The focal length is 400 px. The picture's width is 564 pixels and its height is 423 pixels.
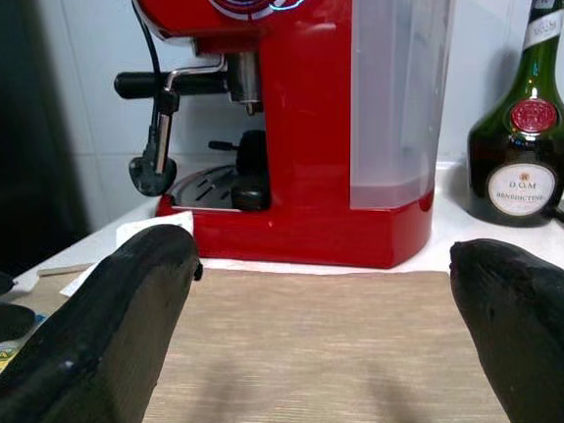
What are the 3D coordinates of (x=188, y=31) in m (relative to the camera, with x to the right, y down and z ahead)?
(-0.072, -0.139, 0.303)

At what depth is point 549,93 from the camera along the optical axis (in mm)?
366

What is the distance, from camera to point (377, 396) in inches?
7.79

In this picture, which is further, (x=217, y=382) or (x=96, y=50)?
(x=96, y=50)

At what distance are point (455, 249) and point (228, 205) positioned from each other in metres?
0.30

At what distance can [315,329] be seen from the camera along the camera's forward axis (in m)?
0.26

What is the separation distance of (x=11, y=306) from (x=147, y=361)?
0.23 metres

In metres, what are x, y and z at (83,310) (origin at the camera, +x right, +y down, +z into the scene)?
(-0.032, 0.016, 0.063)

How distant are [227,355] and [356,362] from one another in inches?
3.00

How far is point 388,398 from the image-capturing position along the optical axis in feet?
0.64

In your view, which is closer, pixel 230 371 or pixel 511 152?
pixel 230 371

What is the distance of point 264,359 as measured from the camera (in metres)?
0.23

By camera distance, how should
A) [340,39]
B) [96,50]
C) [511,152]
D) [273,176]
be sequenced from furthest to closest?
1. [96,50]
2. [511,152]
3. [273,176]
4. [340,39]

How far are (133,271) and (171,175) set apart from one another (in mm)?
356

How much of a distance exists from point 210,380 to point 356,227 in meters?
0.17

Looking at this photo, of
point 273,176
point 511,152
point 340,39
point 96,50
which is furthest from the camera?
point 96,50

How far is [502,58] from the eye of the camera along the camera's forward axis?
1.469 ft

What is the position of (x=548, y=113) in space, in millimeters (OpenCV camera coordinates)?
(253, -93, 363)

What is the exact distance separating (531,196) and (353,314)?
9.52 inches

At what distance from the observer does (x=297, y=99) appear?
0.30 m

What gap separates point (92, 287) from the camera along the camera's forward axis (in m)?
0.07

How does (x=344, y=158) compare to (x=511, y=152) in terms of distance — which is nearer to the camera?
(x=344, y=158)

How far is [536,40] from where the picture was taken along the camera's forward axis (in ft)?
1.19
